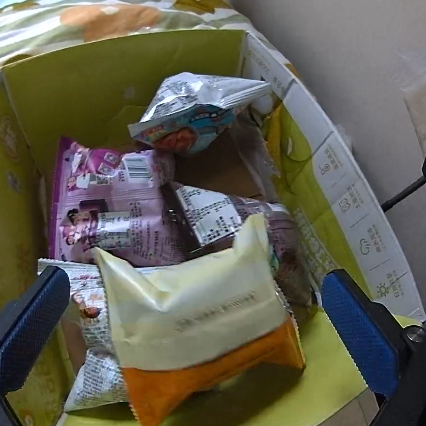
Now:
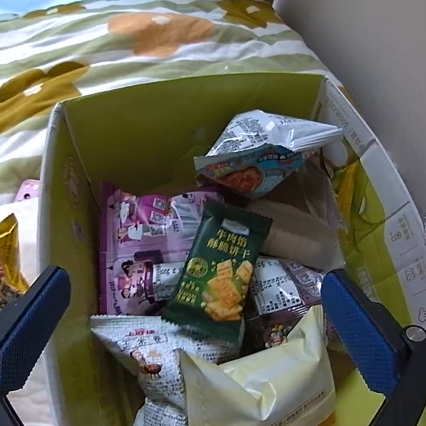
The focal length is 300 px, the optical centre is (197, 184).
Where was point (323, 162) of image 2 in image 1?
[252, 113]
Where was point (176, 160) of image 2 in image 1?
[109, 121]
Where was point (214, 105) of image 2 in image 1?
[140, 64]
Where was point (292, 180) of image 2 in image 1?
[226, 136]
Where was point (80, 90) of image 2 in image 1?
hidden
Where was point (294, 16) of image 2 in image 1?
[244, 3]
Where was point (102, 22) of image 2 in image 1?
[54, 15]
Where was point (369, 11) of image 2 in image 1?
out of view
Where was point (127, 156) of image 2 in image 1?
[62, 118]
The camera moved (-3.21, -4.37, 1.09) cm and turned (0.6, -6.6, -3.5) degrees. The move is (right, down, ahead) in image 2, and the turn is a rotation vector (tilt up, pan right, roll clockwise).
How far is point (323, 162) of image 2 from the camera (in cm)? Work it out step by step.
Match in image 1: (252, 113)
Lens distortion: too large to triangulate
Depth ≈ 28.5 cm
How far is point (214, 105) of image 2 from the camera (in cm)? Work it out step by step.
Match in image 1: (140, 64)
Lens distortion: too large to triangulate
Depth ≈ 26.3 cm
